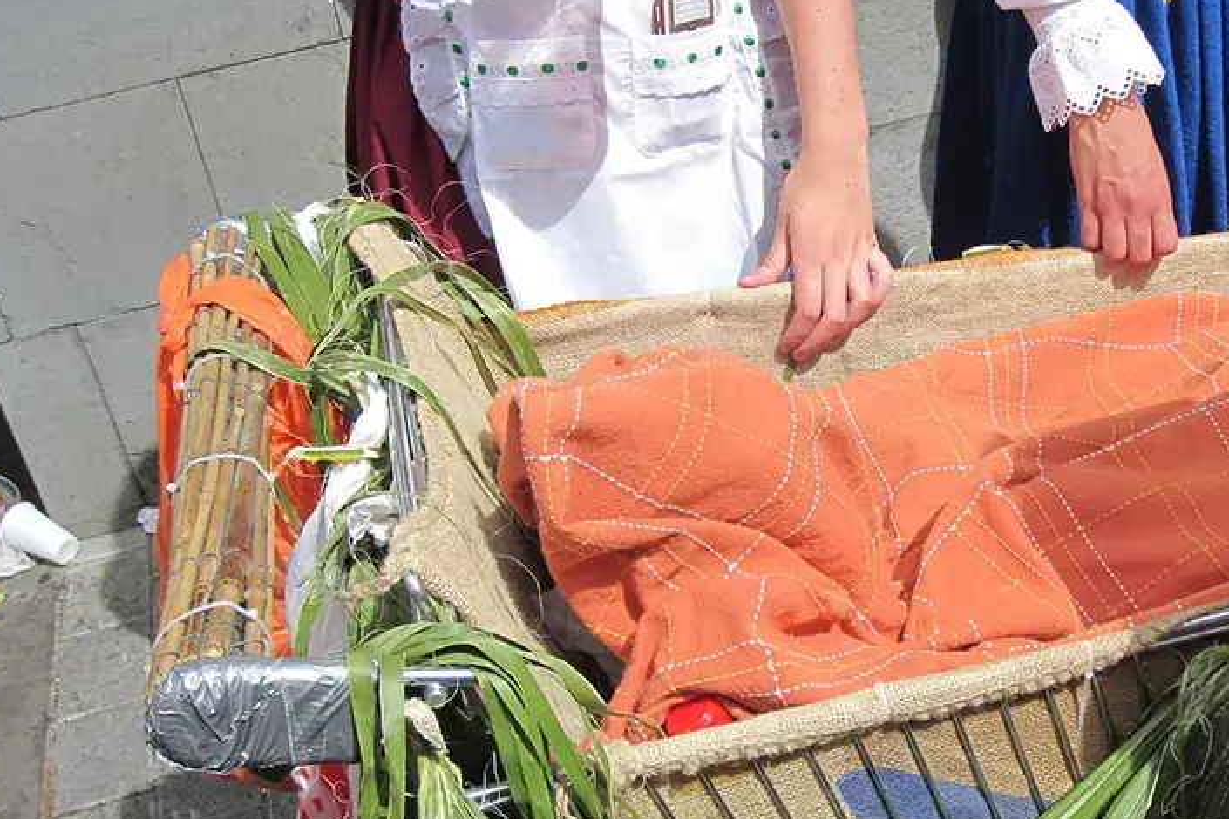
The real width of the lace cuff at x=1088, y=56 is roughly 0.10 m.
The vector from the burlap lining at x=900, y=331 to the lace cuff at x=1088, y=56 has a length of 0.27 m.
